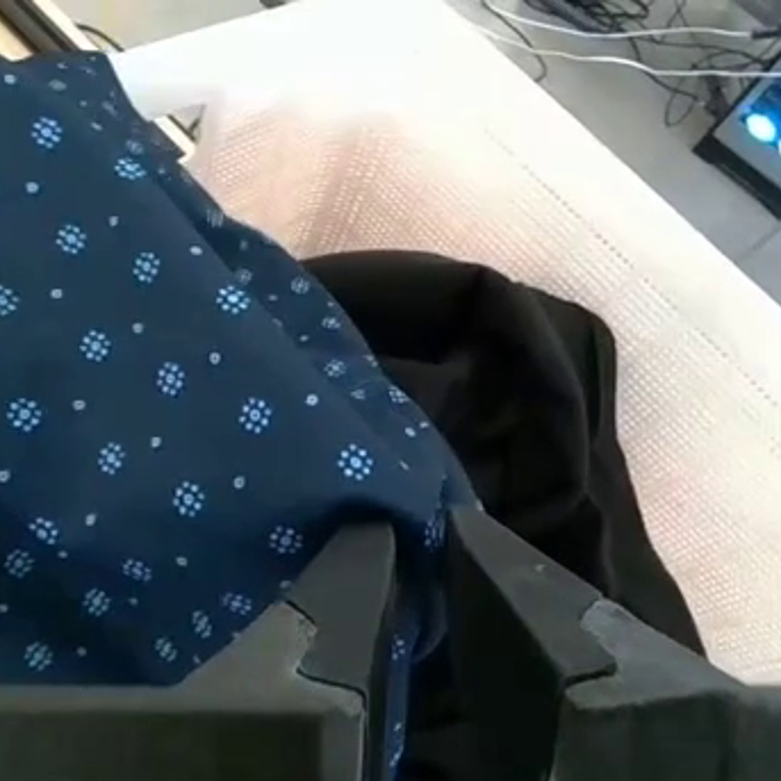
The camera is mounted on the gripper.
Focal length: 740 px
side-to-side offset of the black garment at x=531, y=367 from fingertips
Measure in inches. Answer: 2.1 in to the right.
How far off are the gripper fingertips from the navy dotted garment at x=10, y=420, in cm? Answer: Approx. 6.0 cm.
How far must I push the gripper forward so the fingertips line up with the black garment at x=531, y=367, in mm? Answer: Approx. 143 mm.
